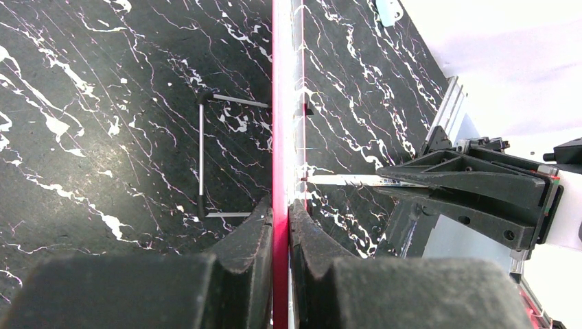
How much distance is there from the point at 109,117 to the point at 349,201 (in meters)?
0.361

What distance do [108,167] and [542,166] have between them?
385mm

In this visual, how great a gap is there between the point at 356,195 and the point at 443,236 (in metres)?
0.287

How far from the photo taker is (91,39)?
305mm

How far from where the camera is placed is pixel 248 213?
38.1 cm

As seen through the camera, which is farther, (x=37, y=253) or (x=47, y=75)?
(x=47, y=75)

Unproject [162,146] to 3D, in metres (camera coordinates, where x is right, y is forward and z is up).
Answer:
(-0.139, 0.333, 0.024)

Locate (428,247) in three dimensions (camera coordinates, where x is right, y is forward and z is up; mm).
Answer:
(296, 609, -164)

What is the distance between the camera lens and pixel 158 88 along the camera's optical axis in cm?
33.9

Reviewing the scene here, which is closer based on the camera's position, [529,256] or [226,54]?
[529,256]

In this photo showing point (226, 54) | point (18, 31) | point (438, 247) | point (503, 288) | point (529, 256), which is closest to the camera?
point (503, 288)

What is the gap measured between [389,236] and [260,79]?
0.359 m

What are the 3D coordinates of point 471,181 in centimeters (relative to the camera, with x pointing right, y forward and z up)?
(15.4, 24.3, -1.2)

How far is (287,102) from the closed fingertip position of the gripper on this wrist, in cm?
5.0

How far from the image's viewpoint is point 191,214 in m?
0.342

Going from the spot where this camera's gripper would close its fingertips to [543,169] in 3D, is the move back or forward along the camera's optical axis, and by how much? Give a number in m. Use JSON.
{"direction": "forward", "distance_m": 0.074}

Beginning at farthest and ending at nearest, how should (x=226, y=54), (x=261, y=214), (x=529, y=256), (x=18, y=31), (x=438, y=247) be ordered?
(x=438, y=247), (x=226, y=54), (x=18, y=31), (x=529, y=256), (x=261, y=214)

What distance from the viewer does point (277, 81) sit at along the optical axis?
127 mm

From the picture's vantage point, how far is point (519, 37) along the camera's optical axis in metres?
0.628

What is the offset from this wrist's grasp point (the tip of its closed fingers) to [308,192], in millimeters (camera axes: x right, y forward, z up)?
(37, 296, -19)

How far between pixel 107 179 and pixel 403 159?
1.684ft

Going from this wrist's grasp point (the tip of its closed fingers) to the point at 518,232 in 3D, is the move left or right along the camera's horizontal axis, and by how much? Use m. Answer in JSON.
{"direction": "right", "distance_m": 0.180}

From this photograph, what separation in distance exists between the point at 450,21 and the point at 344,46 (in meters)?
0.315

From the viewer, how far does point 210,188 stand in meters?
0.358

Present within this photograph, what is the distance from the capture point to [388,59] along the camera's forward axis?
609 mm

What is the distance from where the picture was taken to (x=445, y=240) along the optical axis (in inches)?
25.56

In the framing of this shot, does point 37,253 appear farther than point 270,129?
No
